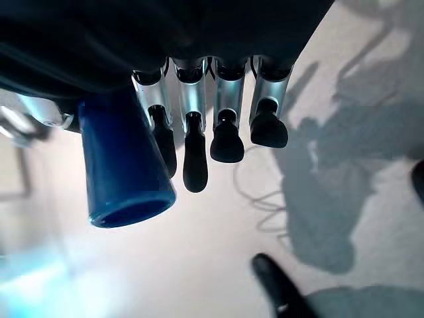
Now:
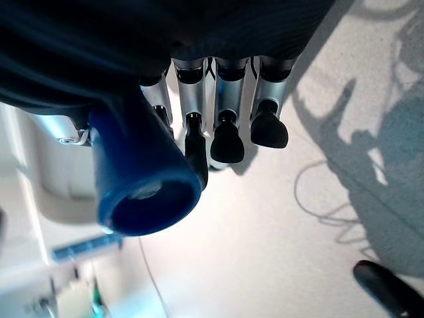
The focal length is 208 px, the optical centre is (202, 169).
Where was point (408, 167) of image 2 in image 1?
[342, 165]
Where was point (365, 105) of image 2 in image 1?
[323, 90]
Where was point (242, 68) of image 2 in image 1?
on the gripper
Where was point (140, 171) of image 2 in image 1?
on the gripper
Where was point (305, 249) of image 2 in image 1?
[230, 229]
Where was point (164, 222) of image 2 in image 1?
on the gripper
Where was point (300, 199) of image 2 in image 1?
[236, 179]
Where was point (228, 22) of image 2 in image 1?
on the gripper
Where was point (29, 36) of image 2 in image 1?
on the gripper
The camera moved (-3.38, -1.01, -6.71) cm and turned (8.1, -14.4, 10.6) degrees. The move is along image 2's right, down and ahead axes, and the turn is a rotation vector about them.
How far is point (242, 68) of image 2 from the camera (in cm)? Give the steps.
In image 1: it moves with the camera, so can't triangulate
Depth by eye ~ 12.1 cm
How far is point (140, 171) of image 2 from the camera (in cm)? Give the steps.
In image 1: it moves with the camera, so can't triangulate
Depth by eye ~ 6.2 cm
